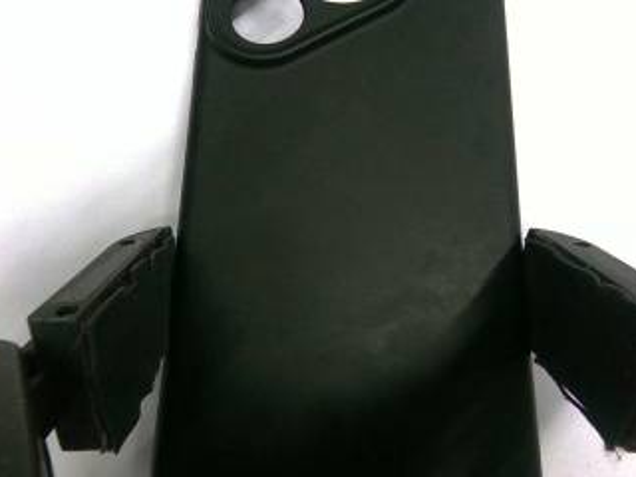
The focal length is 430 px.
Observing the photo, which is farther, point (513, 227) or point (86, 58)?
point (86, 58)

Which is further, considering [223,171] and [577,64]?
[577,64]

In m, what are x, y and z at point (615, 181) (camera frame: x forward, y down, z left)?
(0.107, -0.014, -0.073)

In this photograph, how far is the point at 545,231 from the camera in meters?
0.084

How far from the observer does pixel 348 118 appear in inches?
3.58

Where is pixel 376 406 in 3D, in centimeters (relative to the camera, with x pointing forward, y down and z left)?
(8.4, 3.3, -1.1)

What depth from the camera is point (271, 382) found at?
0.084 m

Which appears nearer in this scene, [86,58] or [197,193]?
[197,193]

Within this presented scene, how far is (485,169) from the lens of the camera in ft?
0.299

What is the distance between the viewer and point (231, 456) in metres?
0.084

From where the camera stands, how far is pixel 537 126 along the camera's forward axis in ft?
0.361

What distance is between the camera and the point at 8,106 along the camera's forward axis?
108 millimetres

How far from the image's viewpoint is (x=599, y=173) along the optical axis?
0.353 ft

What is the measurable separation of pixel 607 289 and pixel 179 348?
77 millimetres

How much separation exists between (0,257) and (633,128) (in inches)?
6.24

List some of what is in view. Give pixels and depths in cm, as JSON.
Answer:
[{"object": "black phone case", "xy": [352, 199], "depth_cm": 8.7}]

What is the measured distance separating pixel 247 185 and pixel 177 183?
0.026 metres
